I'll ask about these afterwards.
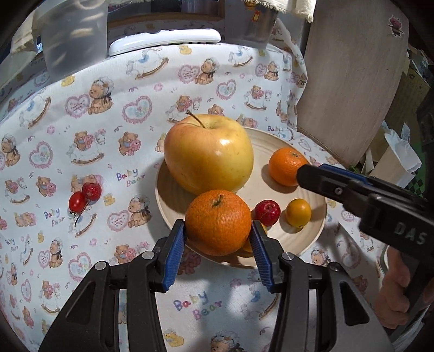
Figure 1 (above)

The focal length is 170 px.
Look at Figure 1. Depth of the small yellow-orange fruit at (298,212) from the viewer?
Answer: 5.9 inches
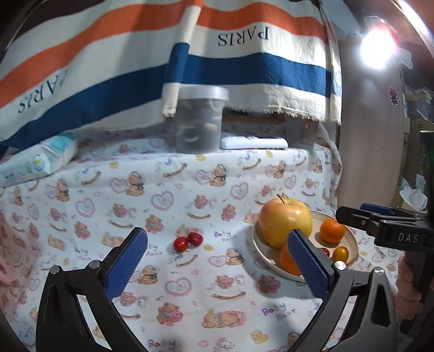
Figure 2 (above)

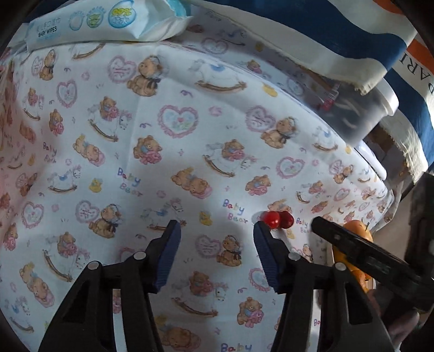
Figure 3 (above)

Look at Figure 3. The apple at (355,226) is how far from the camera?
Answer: 7.4 inches
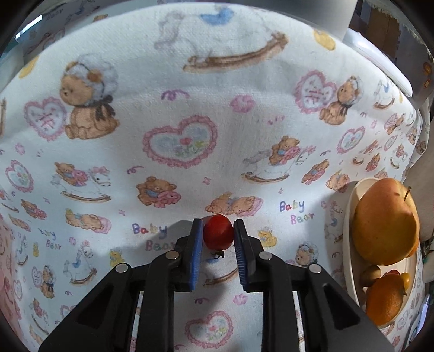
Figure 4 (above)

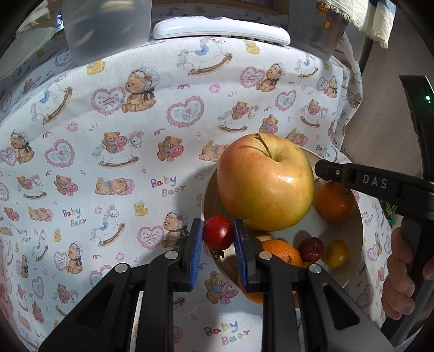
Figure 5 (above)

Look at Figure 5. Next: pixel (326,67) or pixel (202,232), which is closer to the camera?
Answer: pixel (202,232)
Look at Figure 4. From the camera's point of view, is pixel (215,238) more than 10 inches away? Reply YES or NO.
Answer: NO
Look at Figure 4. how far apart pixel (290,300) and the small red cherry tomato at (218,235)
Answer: 2.9 inches
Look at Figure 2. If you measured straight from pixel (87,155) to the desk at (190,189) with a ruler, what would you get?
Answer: 9.0 inches
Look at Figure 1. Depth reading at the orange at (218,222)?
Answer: 3.9 inches
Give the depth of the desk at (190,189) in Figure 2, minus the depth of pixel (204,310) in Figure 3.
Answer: 5.6 inches
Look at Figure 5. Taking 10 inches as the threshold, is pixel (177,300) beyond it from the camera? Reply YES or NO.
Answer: NO
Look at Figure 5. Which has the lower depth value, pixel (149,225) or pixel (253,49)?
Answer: pixel (253,49)
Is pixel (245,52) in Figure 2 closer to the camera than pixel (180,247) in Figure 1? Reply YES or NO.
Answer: NO
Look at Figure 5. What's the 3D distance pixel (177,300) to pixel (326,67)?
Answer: 12.9 inches
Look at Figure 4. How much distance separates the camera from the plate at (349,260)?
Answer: 3.7 inches
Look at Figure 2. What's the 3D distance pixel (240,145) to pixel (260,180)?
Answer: 2.9 inches
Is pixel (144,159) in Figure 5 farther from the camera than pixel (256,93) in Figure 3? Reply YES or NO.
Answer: YES
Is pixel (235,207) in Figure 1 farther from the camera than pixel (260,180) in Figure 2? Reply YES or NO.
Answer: NO
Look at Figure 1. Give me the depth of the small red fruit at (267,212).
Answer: 6.0 inches
